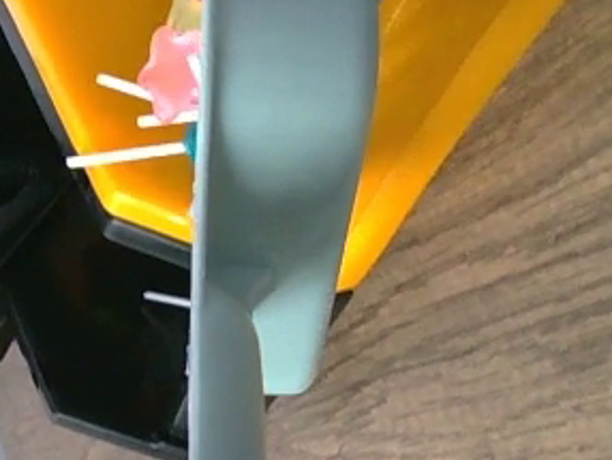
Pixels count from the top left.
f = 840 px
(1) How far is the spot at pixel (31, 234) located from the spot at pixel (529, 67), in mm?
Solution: ~209 millimetres
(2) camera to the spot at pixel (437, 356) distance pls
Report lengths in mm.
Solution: ~241 millimetres
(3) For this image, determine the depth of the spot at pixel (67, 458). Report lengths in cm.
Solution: ~55.3 centimetres
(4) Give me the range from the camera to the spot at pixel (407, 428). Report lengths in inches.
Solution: ~10.1 inches
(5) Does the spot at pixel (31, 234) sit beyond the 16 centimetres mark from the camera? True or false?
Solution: True
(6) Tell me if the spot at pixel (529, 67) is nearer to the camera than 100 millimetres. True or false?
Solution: False
